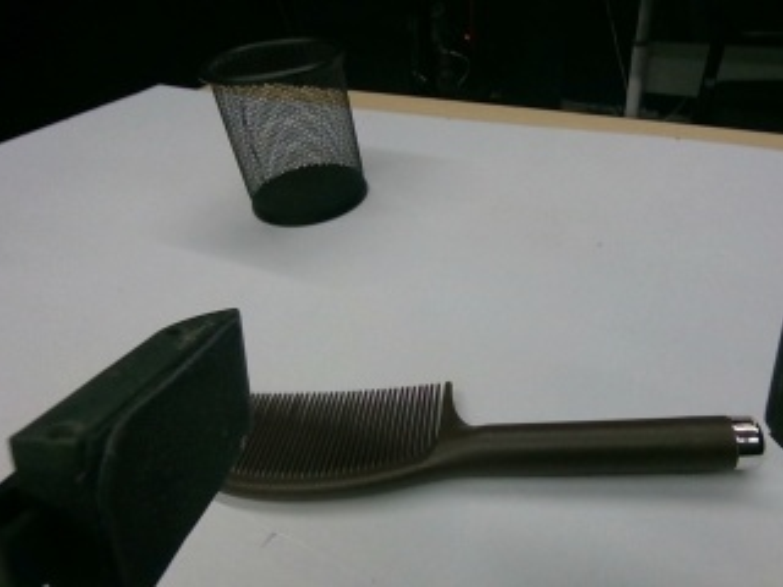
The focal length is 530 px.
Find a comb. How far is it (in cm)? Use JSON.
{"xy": [338, 443], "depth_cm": 21.0}
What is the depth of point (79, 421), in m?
0.055
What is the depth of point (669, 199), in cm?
34.9
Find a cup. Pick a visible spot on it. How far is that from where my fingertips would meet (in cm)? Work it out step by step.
Where the fingertips would meet: pixel (501, 323), depth ≈ 11.2 cm
Cup: pixel (277, 84), depth ≈ 29.7 cm
Ahead = object depth - fingertip depth = 29.7 - 11.2 = 18.5 cm
Right of the fingertips ≈ -11.1 cm
Down from the fingertips ≈ -12.4 cm
Straight-line distance = sqrt(ahead^2 + right^2 + down^2) = sqrt(18.5^2 + (-11.1)^2 + (-12.4)^2) = 24.9 cm
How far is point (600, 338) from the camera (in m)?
0.252
